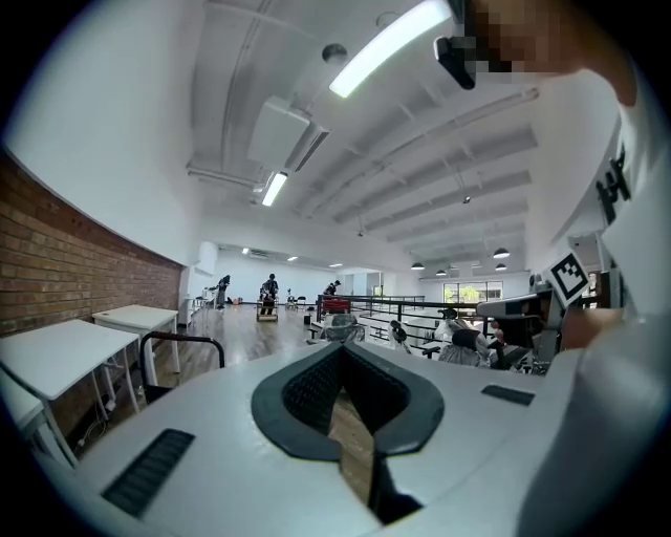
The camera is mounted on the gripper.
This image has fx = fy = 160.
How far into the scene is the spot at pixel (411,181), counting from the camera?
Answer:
Looks like 3.21 m.
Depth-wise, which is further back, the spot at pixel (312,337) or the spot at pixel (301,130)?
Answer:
The spot at pixel (312,337) is further away.
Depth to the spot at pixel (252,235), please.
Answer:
It's roughly 3.78 m from the lens.
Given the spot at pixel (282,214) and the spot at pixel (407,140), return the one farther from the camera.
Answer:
The farther one is the spot at pixel (282,214).
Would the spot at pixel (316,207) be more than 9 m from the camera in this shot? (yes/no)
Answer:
No.
